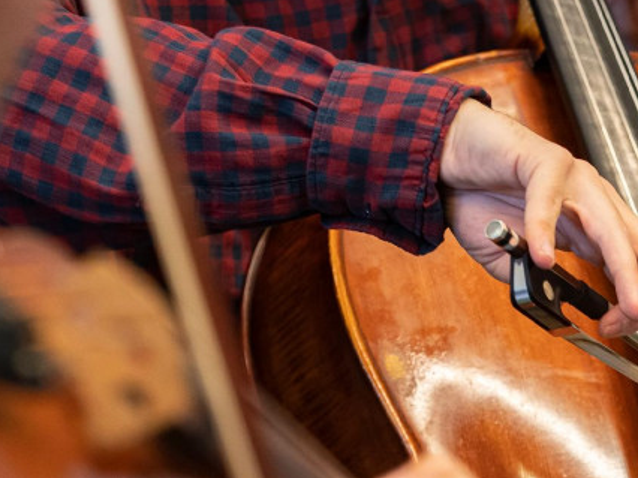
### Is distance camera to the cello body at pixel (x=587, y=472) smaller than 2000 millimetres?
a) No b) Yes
b)

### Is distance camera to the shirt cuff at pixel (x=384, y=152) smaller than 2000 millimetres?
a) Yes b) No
a)

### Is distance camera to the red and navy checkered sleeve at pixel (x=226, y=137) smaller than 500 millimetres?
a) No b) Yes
a)

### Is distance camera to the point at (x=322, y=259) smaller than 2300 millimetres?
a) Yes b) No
a)

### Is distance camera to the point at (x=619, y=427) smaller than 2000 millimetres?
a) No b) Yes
b)

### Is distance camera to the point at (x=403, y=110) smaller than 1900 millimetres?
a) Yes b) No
a)

